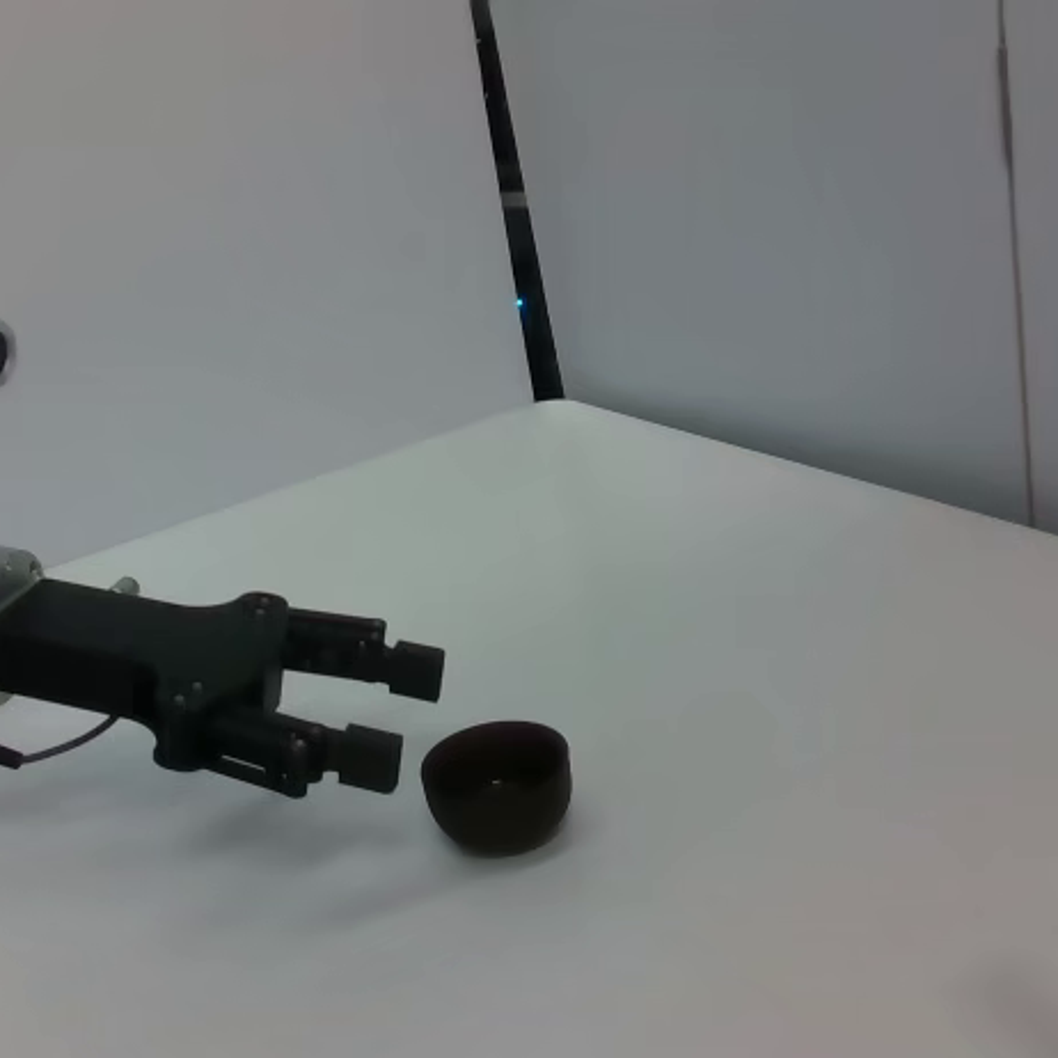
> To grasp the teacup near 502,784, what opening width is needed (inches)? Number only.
2.0
